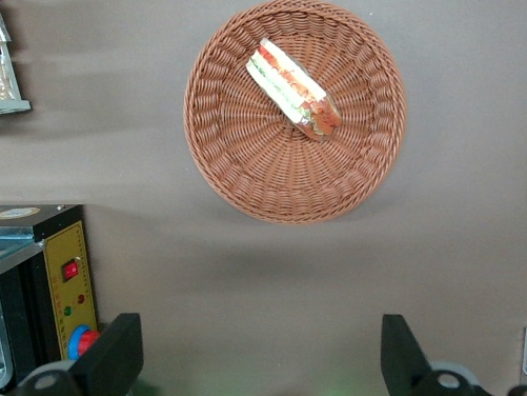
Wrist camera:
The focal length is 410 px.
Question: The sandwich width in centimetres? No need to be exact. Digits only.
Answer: 5

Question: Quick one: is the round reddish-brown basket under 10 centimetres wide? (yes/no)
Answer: no

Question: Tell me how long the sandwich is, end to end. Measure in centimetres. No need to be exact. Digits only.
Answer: 15

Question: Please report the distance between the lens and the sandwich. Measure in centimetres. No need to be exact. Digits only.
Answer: 47

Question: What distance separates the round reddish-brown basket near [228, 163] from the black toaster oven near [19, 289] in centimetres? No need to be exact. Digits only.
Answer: 31

